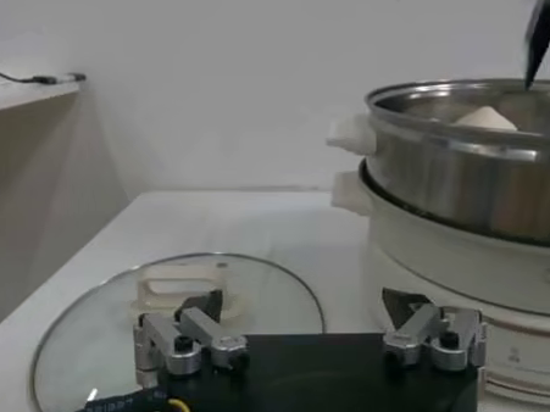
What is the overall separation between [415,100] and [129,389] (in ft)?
1.354

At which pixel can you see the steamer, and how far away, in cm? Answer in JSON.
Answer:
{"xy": [525, 187], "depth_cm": 24.8}

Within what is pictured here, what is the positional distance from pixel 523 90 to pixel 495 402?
0.332 metres

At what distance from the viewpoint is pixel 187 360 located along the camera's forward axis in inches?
6.19

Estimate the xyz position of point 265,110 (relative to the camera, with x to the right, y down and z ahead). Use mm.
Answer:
(-17, -170, 712)

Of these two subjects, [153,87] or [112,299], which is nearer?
[112,299]

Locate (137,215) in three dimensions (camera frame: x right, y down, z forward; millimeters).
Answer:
(-235, 15, 688)

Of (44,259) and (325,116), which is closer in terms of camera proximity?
(325,116)

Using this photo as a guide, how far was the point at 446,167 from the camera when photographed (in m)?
0.277

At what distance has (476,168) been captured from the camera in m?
0.261

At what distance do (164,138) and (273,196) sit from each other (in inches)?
9.21

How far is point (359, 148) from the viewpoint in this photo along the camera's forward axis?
0.356 metres

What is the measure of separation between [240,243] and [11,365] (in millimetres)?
300

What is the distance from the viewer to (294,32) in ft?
2.150

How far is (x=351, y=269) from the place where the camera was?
509 mm

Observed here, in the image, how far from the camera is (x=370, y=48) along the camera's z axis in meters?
0.650

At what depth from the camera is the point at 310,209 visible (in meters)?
0.682

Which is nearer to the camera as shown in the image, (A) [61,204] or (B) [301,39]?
(B) [301,39]
